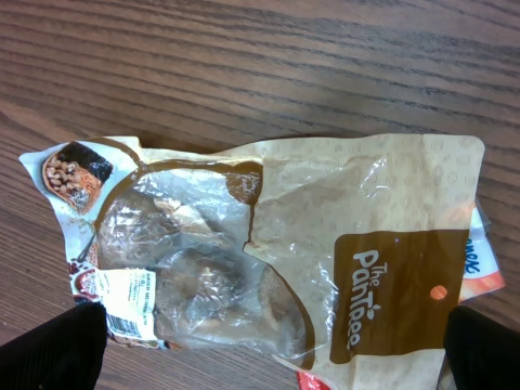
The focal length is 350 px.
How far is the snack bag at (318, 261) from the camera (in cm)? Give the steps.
True size: about 21.4 cm
Edges: (68, 261), (464, 261)
Size in the image = 464 - 68 = 396 px
Depth = focal length * true size / size in the image = 350 * 21.4 / 396 = 18.9 cm
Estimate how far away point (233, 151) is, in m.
0.179
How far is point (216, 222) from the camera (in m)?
0.191
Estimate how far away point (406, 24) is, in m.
0.173
